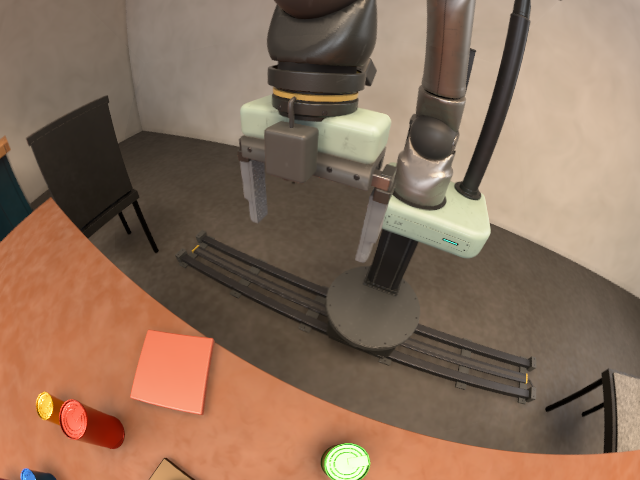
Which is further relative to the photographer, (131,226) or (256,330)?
(131,226)

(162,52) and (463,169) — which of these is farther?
(162,52)

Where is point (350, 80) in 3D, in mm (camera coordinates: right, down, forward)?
(19, -99, 140)

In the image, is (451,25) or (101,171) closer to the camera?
(451,25)

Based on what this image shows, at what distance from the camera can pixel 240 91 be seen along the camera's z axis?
2.213 m

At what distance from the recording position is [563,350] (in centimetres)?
106.7

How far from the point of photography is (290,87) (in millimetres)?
141

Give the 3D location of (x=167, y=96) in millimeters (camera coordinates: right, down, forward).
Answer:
(-1964, -1848, 2603)

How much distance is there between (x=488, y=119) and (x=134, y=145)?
3884mm

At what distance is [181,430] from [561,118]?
2.446m

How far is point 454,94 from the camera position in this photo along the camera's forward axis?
403 mm

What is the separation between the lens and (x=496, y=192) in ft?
5.877

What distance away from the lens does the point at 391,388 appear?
3.309 ft

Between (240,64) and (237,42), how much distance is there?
0.231 meters

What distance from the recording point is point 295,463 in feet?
0.843

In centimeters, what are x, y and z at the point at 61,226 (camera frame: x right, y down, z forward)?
(-82.5, -4.3, 53.9)

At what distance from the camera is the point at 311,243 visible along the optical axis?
5.402 feet

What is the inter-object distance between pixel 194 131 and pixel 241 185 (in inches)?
57.41

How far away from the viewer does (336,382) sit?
1.027m

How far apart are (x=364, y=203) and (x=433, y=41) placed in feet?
5.504

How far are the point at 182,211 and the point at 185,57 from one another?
6.269ft

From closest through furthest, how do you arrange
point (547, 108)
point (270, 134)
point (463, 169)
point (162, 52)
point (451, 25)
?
point (270, 134) < point (451, 25) < point (547, 108) < point (463, 169) < point (162, 52)

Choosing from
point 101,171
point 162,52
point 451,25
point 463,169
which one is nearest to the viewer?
point 451,25
